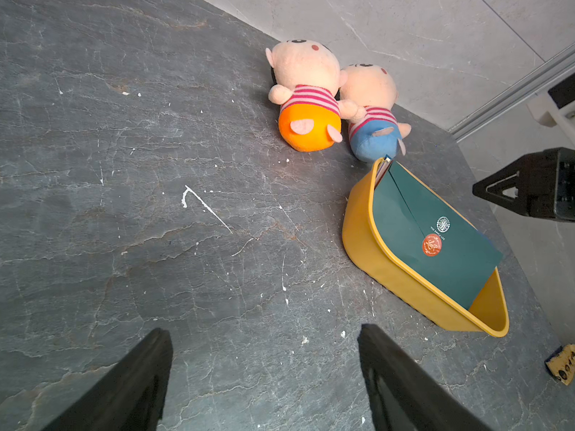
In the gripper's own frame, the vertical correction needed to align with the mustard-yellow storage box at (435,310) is 6 inches down.
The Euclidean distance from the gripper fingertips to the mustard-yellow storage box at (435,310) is 12 inches.
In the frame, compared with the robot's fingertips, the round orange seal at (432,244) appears higher.
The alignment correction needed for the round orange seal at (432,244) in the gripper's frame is 9 inches right and 4 inches down.
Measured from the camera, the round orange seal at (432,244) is 13 inches away.
